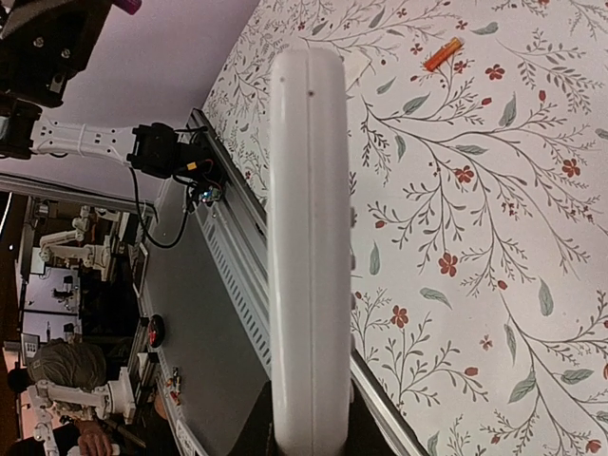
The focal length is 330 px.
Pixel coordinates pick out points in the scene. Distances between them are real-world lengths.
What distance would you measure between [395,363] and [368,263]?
0.10 meters

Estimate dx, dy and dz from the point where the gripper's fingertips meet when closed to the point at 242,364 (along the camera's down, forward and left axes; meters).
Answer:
(0.141, 0.330, 0.089)

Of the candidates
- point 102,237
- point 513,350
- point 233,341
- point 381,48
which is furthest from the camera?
point 102,237

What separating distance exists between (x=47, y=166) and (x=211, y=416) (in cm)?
67.6

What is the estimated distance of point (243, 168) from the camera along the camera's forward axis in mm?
493

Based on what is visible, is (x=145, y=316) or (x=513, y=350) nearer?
(x=513, y=350)

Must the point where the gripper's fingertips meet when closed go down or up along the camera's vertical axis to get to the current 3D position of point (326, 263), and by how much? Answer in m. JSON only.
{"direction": "up", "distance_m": 0.046}

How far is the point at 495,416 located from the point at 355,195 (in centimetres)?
24.0

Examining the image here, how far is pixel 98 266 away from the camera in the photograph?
1219 millimetres

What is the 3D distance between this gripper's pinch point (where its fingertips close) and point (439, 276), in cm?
18.6

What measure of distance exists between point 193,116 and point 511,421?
30.91 inches

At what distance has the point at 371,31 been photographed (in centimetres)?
33.3

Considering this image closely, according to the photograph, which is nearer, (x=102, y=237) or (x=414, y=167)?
(x=414, y=167)

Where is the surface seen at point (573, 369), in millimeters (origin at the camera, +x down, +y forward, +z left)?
(97, 153, -182)

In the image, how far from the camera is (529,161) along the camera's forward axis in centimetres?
19.9

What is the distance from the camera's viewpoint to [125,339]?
3086mm

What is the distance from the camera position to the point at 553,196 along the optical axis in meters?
0.18

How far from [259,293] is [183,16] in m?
0.59

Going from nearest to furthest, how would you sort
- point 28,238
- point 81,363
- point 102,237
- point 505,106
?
point 505,106 < point 28,238 < point 102,237 < point 81,363

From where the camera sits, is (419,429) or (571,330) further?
(419,429)

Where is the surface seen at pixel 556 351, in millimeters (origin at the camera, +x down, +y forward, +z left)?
(86, 165, -172)

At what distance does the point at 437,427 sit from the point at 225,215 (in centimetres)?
42.0

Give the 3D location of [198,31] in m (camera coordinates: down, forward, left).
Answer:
(-0.429, 0.601, 0.237)

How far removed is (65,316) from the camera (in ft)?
9.94

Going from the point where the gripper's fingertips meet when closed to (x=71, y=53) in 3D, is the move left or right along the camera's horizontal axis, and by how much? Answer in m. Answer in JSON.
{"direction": "left", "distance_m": 0.148}

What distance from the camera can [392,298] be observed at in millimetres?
274

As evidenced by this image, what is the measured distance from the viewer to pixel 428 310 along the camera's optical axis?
0.808 ft
